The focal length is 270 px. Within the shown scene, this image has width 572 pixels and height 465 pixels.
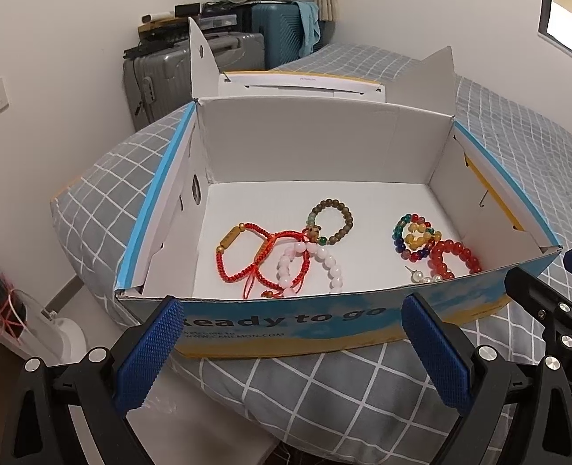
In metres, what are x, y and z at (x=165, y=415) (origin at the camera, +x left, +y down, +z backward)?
(0.339, 0.512, -0.575)

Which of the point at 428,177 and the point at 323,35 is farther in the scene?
the point at 323,35

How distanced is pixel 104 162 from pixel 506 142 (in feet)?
3.375

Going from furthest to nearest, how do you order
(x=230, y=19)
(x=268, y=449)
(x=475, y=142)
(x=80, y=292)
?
(x=80, y=292)
(x=230, y=19)
(x=268, y=449)
(x=475, y=142)

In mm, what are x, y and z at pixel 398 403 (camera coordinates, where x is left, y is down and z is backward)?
(-93, 145, -181)

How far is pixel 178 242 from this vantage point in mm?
214

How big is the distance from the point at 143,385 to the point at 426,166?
40.5cm

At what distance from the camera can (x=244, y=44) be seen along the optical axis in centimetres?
72.4

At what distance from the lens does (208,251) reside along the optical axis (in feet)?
0.907

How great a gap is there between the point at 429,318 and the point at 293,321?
80mm

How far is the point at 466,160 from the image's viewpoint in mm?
279

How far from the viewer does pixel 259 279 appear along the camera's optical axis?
25.5 centimetres

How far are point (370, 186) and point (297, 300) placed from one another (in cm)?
27.9

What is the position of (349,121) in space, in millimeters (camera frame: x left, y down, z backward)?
(-75, -131, -297)

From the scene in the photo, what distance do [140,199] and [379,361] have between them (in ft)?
1.104

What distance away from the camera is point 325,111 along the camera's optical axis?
0.937 feet

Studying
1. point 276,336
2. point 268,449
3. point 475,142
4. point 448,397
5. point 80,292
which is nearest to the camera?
point 448,397

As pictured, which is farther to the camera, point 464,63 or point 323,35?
point 323,35

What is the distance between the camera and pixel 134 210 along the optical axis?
1.019ft

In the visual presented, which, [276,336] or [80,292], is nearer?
[276,336]

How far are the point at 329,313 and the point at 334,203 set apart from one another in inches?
7.98

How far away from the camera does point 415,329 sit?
0.093 m

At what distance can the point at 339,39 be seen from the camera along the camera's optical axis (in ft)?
3.581
